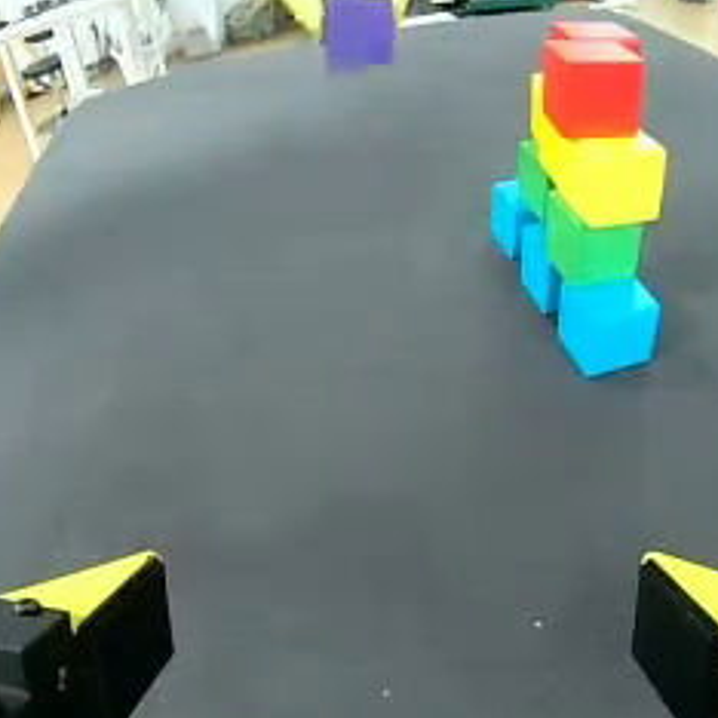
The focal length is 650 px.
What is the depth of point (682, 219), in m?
0.343
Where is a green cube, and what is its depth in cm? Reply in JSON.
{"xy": [593, 253], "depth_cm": 24.0}
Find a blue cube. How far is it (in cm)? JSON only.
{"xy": [612, 314], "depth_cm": 24.3}
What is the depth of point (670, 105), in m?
0.477
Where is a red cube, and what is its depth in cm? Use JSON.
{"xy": [593, 81], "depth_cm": 21.1}
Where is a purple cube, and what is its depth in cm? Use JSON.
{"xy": [360, 29], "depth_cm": 25.3}
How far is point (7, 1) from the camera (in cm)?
307.1
